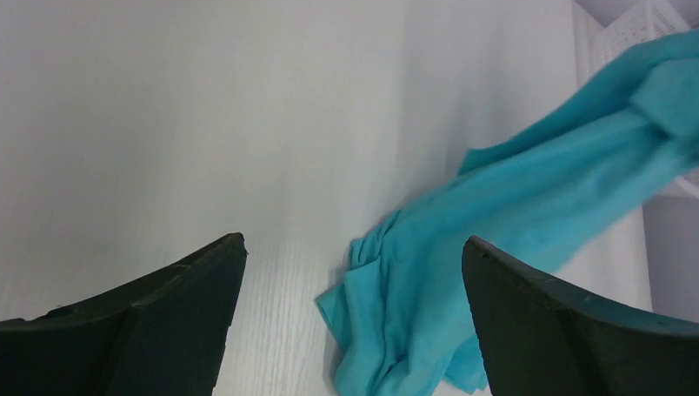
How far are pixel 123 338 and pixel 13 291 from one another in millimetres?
212

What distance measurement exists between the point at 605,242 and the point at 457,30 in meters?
0.430

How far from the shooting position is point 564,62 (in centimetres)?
63.5

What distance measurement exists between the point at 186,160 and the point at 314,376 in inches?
7.89

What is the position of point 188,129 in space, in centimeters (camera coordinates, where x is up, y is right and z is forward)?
(5.2, -12.2, 28.4)

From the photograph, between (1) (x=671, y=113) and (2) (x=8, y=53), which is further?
(1) (x=671, y=113)

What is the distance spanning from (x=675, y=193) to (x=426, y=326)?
2.144 ft

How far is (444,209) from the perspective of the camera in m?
0.346

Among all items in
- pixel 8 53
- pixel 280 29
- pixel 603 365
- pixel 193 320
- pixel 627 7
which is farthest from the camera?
pixel 627 7

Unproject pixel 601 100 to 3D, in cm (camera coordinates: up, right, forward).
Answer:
(8.2, 21.3, 31.4)

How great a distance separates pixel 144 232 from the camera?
258 mm

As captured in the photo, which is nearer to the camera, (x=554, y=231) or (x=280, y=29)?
(x=554, y=231)

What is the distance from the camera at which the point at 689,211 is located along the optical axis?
707 millimetres

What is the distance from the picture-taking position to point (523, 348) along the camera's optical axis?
0.310 ft

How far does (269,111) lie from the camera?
322mm

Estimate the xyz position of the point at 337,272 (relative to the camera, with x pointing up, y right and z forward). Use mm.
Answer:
(-67, -11, 336)

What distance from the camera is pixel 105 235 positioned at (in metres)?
0.246

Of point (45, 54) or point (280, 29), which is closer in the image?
point (45, 54)

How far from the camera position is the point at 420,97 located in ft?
1.400

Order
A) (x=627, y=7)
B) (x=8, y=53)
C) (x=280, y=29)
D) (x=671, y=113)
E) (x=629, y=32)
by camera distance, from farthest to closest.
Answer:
1. (x=627, y=7)
2. (x=629, y=32)
3. (x=280, y=29)
4. (x=671, y=113)
5. (x=8, y=53)

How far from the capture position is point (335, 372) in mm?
320

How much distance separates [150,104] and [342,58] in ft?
0.608

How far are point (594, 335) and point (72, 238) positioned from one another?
0.277 meters
